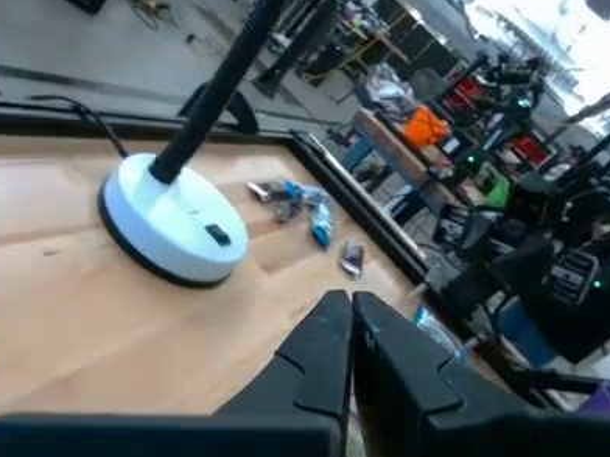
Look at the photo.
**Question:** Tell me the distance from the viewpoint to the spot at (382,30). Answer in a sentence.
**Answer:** The spot at (382,30) is at a depth of 411 centimetres.

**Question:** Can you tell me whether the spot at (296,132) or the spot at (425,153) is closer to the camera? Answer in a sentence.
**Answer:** Between the spot at (296,132) and the spot at (425,153), the one more in the foreground is the spot at (296,132).

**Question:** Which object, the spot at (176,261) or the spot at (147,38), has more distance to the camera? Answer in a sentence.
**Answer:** Measured from the camera, the farther of the spot at (176,261) and the spot at (147,38) is the spot at (147,38).

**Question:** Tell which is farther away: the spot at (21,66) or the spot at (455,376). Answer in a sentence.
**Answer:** For the spot at (21,66) versus the spot at (455,376), the deeper object is the spot at (21,66).

